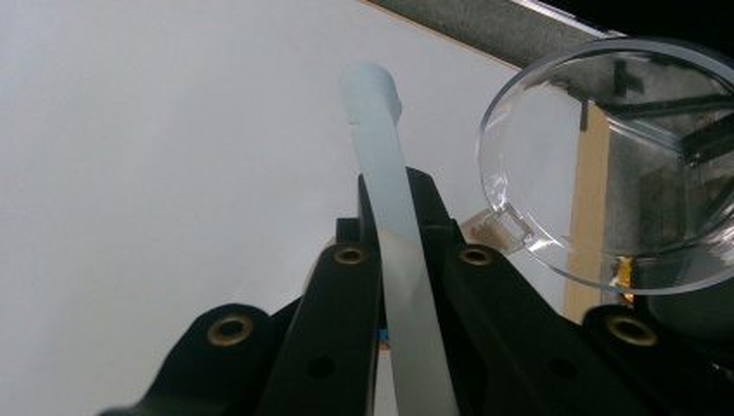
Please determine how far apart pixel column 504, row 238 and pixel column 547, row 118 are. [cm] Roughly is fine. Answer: Straight line: 21 centimeters.
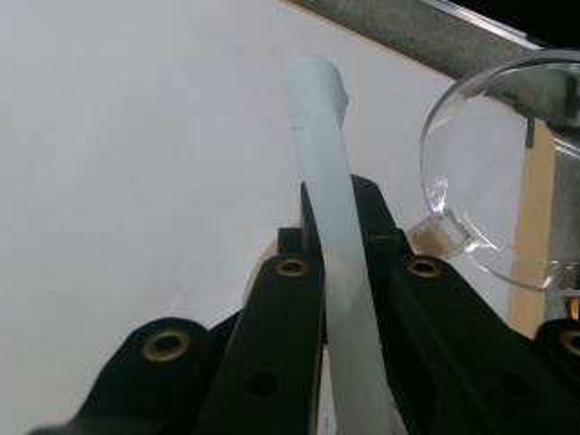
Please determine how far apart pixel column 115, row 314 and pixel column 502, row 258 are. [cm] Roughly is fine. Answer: Straight line: 19 centimeters.
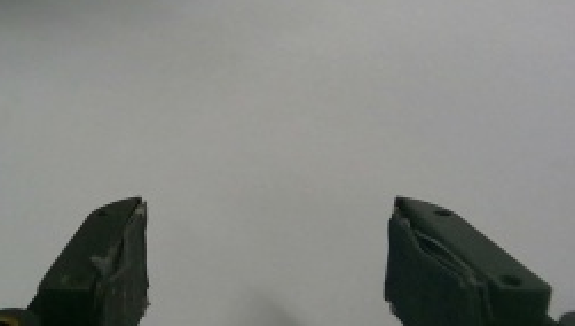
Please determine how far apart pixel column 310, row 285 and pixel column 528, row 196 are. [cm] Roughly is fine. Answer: Straight line: 9 centimeters.
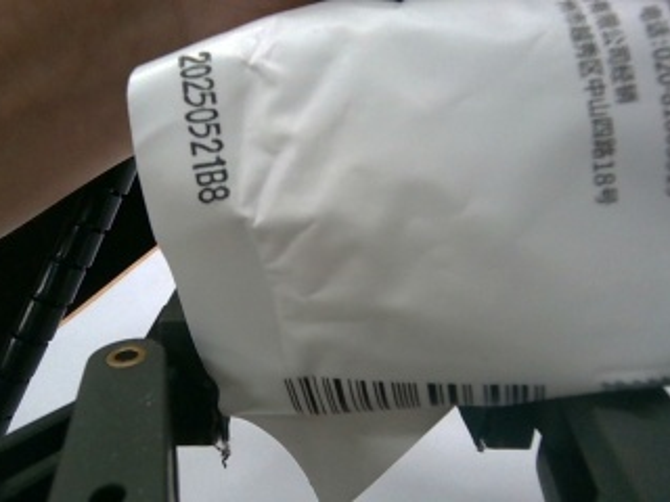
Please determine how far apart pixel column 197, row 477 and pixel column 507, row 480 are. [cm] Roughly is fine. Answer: Straight line: 14 centimeters.
